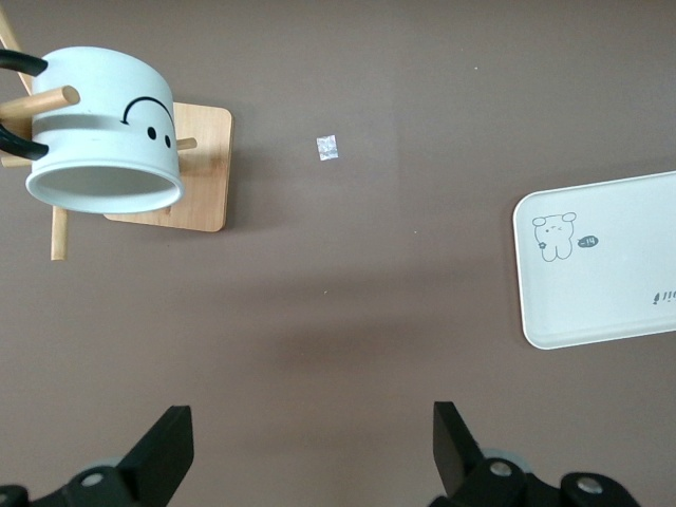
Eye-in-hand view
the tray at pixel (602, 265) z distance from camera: 55.9 centimeters.
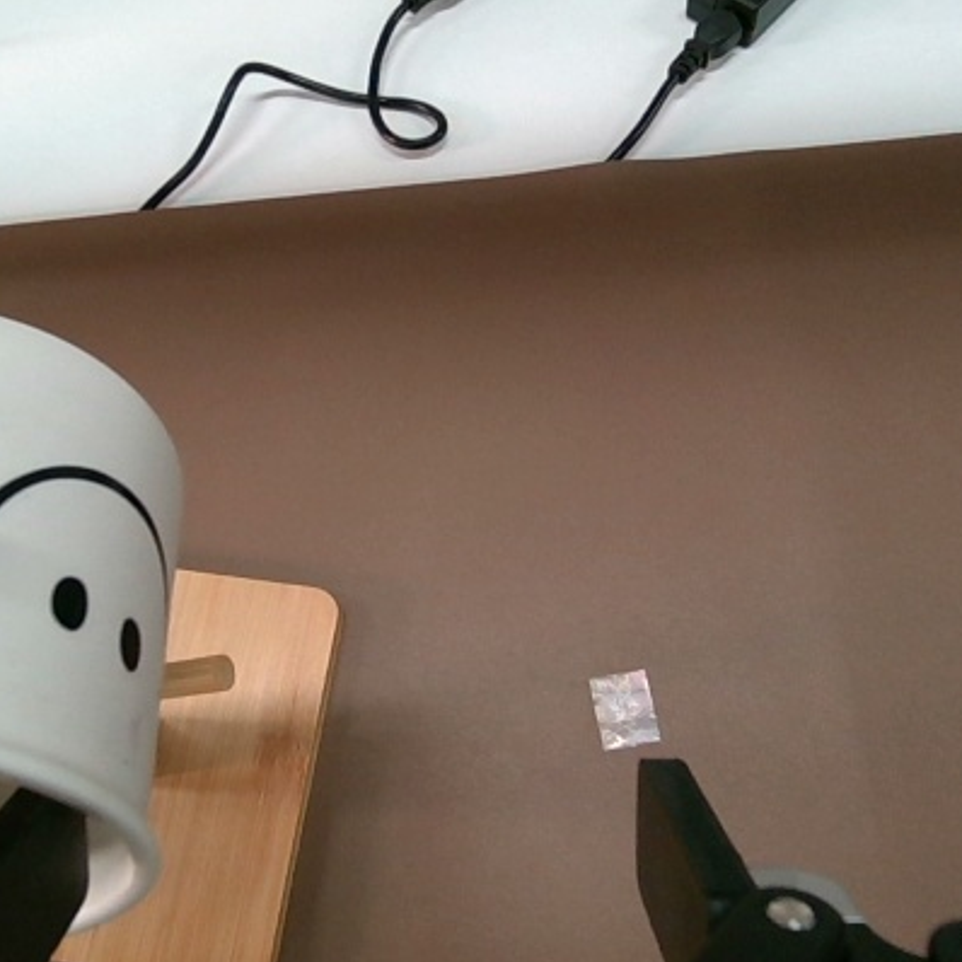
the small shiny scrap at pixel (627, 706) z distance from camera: 39.1 centimeters.
